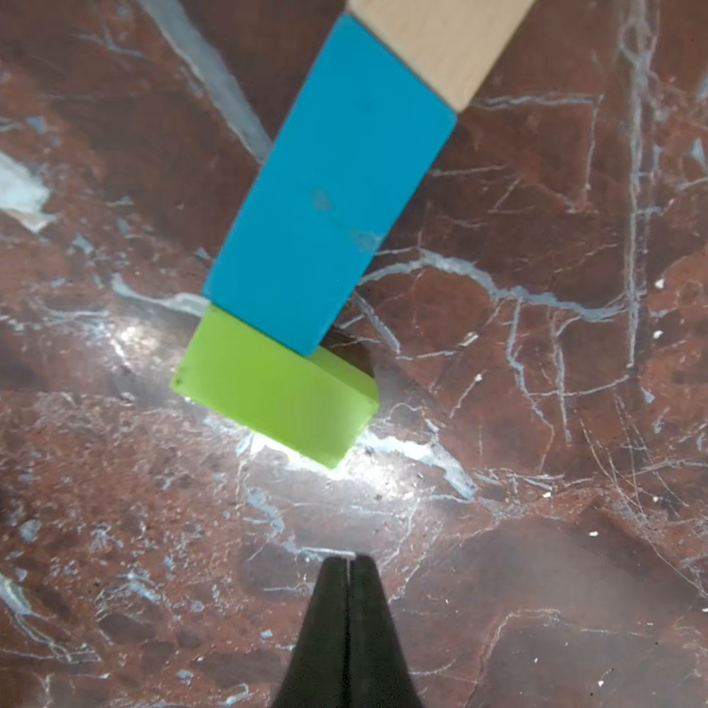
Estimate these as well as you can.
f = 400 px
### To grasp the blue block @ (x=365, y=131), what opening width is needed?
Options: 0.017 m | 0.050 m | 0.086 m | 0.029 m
0.029 m

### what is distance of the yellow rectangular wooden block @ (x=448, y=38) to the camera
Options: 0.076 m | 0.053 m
0.076 m

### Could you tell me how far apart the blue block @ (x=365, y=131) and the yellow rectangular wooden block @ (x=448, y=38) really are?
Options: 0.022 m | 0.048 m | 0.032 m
0.022 m

